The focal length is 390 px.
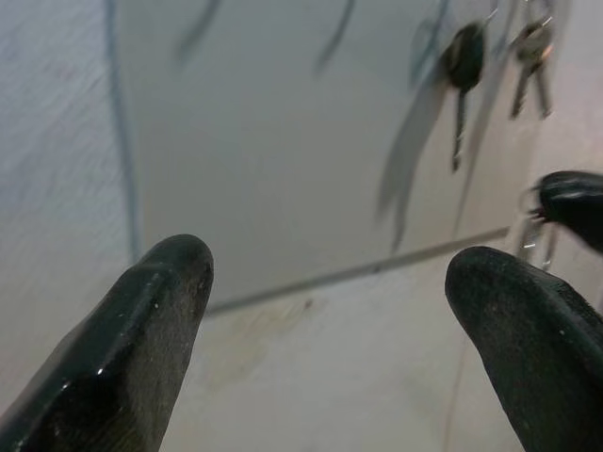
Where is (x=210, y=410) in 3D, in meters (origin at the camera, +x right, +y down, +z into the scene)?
(-0.059, 0.112, 0.233)

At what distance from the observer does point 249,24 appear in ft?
0.551

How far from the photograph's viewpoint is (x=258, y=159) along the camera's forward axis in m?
0.191

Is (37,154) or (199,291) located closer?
(199,291)

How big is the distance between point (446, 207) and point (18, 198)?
0.816ft

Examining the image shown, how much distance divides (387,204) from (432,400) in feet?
0.749

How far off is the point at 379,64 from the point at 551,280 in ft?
0.541

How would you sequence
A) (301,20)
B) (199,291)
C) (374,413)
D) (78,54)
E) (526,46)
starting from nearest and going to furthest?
1. (199,291)
2. (78,54)
3. (301,20)
4. (526,46)
5. (374,413)

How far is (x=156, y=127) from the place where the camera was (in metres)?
0.165

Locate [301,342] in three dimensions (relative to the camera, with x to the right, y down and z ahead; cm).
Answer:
(-0.4, 7.7, 25.3)

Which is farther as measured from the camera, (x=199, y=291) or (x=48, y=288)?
(x=48, y=288)

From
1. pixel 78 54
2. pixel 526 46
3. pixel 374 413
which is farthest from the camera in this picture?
pixel 374 413

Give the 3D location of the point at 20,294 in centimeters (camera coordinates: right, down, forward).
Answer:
(-12.2, 2.9, 16.1)

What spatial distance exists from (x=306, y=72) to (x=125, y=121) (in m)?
0.087

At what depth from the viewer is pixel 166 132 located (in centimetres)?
16.7

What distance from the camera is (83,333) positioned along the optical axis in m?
0.060

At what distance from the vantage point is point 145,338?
63 mm

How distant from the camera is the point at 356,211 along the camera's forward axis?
0.775 feet

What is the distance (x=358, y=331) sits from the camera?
10.98 inches

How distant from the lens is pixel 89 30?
5.64 inches

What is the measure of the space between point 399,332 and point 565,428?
0.247 metres

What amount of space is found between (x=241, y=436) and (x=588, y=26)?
390 millimetres

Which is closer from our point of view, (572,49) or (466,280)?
(466,280)
